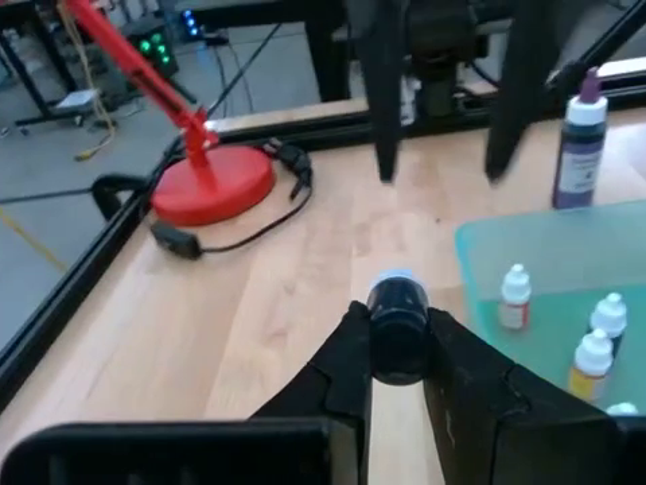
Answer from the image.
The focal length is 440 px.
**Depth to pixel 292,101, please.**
Depth: 2999 millimeters.

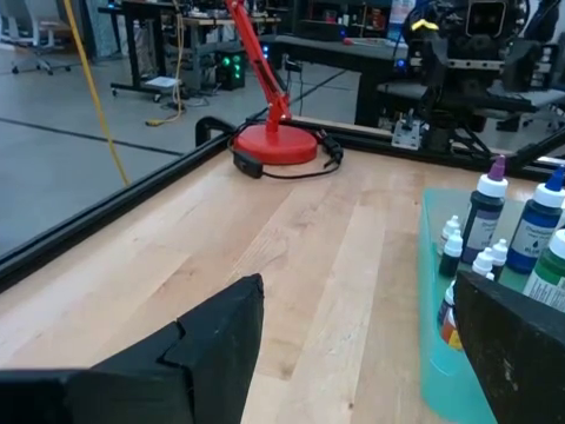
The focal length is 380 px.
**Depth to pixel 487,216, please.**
Depth: 351 millimeters.

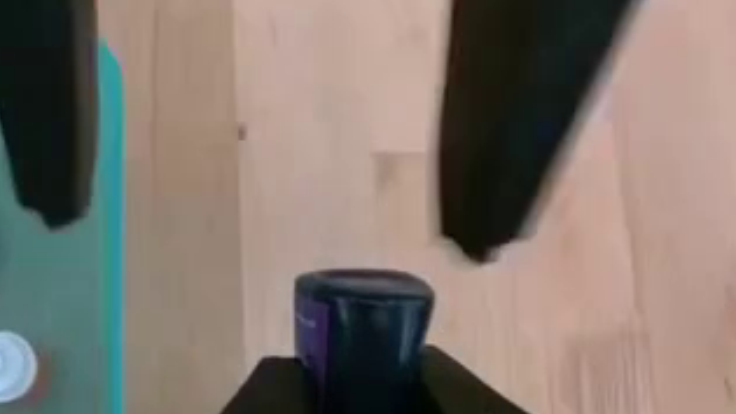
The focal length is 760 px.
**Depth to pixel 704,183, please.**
Depth: 297 millimeters.

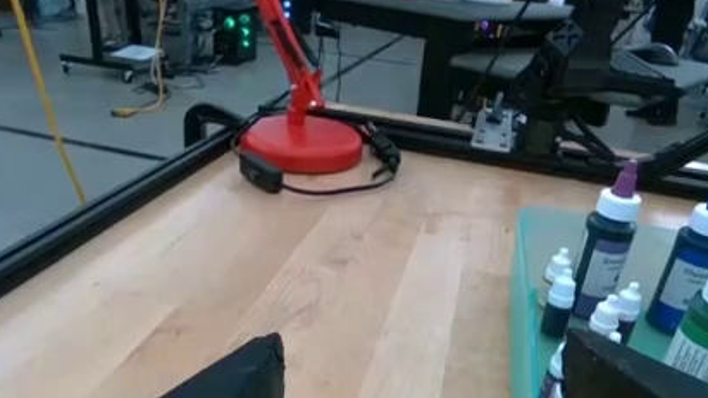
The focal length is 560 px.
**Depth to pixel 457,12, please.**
Depth: 1066 millimeters.

